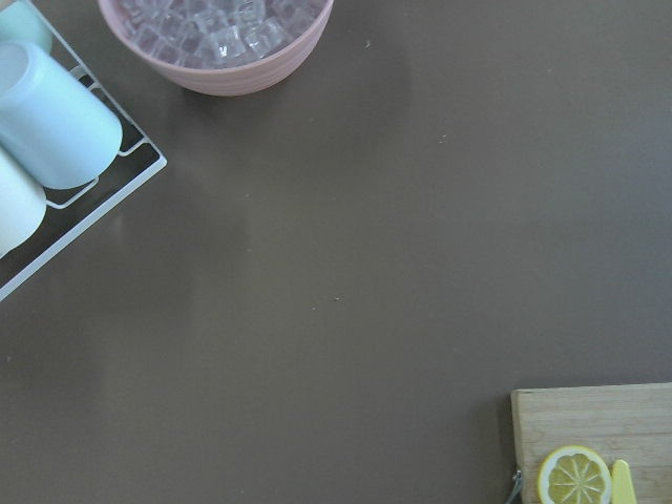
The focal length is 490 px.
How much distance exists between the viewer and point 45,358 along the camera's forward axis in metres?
0.419

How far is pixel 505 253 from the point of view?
442mm

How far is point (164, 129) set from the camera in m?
0.466

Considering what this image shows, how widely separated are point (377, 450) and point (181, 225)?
0.261 meters

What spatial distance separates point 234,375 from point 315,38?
0.958 ft

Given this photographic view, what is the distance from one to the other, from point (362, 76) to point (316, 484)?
0.374 meters

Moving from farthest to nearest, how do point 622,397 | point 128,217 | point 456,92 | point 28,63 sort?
point 456,92, point 128,217, point 622,397, point 28,63

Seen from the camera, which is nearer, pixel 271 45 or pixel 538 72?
pixel 271 45

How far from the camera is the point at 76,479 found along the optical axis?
0.398 metres

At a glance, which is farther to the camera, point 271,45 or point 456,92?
point 456,92

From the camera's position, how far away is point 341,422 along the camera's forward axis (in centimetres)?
40.9

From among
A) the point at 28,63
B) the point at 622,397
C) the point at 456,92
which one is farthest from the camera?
the point at 456,92

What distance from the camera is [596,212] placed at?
45.1cm

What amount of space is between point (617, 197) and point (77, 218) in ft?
1.633

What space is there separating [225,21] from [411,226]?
0.786ft

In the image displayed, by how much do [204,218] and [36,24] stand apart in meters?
0.190

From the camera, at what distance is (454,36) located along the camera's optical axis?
1.604 feet

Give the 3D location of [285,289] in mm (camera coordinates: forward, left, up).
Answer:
(433, 46, -30)

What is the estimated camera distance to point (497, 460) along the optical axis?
403 millimetres

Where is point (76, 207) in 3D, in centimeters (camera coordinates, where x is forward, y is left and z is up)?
(44.5, 23.7, 4.3)

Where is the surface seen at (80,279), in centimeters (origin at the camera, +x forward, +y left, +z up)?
(43.4, 22.8, -2.2)

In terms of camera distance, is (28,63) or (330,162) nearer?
(28,63)

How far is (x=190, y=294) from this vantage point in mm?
432
